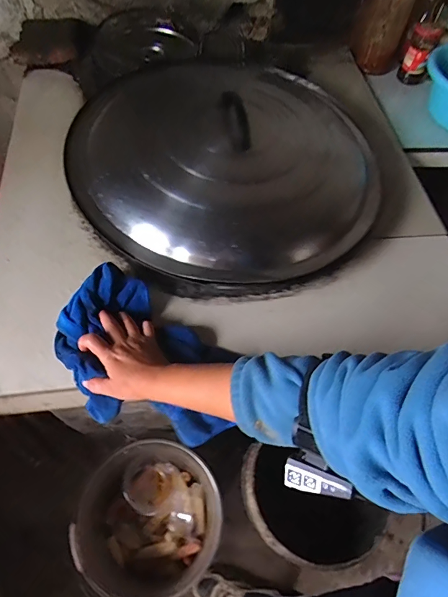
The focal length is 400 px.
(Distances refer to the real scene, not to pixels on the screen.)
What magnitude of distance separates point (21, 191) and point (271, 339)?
0.531 metres

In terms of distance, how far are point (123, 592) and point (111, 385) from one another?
669 millimetres

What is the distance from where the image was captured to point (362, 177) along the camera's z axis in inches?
29.28

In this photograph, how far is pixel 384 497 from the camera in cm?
29.1

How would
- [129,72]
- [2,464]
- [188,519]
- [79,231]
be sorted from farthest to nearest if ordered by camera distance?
[2,464], [188,519], [129,72], [79,231]

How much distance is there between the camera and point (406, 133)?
1.060m

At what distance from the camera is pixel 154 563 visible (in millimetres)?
1002

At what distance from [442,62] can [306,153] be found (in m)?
0.500

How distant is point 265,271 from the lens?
627 millimetres

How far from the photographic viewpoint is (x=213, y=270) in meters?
0.608

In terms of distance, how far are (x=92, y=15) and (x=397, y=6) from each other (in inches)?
29.03

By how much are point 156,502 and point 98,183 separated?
2.638ft

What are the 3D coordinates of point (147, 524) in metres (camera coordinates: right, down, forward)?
(-0.201, 0.595, 1.043)

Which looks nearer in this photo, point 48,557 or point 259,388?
point 259,388

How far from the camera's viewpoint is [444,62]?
919mm

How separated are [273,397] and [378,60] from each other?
3.292ft

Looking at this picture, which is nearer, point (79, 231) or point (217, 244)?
point (217, 244)

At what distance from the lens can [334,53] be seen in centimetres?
106.9

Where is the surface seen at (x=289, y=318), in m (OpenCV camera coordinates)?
(0.111, 0.034, 0.672)

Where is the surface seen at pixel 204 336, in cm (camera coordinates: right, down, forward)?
(-3.0, 5.7, 59.9)

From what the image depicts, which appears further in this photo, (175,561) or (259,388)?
(175,561)

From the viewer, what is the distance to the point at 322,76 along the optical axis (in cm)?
108.0

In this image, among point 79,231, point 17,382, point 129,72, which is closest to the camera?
point 17,382
